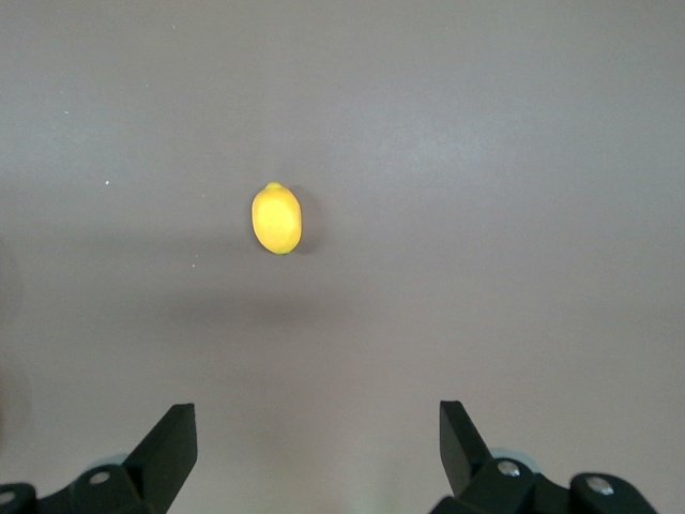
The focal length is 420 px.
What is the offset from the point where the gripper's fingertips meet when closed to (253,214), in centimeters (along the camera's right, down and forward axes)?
(-10.3, -11.4, 35.1)

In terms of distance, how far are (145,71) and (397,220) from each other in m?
0.380

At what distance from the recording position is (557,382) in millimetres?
591

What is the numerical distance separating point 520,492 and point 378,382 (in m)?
0.517

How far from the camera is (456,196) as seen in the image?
1.799 ft

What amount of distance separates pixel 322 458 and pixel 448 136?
497 millimetres

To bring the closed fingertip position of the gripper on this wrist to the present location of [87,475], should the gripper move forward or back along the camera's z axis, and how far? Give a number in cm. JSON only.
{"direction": "back", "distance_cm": 5.9}

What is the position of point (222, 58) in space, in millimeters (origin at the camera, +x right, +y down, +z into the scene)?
(-157, -256, 525)

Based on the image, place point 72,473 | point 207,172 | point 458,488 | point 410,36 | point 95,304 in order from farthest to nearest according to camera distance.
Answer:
1. point 72,473
2. point 95,304
3. point 207,172
4. point 410,36
5. point 458,488

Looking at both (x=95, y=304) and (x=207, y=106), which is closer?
(x=207, y=106)

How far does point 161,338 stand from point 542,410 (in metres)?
0.562

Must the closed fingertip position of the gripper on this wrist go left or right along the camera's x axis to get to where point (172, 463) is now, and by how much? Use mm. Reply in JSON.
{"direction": "left", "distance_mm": 44}

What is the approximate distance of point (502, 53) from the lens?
516mm

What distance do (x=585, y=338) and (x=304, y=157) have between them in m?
0.464

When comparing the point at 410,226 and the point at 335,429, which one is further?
the point at 335,429

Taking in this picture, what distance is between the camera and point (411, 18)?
51.1cm

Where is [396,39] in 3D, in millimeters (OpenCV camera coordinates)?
(64, -275, 516)

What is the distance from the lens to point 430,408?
602 millimetres

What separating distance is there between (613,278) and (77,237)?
742 mm

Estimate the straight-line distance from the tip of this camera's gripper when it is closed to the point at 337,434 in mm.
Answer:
492

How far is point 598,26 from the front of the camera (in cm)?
50.8

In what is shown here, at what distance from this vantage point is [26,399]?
61.5cm

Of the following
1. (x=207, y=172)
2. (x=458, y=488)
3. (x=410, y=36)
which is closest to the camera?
(x=458, y=488)

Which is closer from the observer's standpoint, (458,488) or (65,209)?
(458,488)

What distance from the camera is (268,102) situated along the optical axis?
21.00 inches

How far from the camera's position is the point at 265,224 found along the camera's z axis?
50.7 cm

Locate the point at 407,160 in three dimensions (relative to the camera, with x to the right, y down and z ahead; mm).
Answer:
(81, -129, 542)
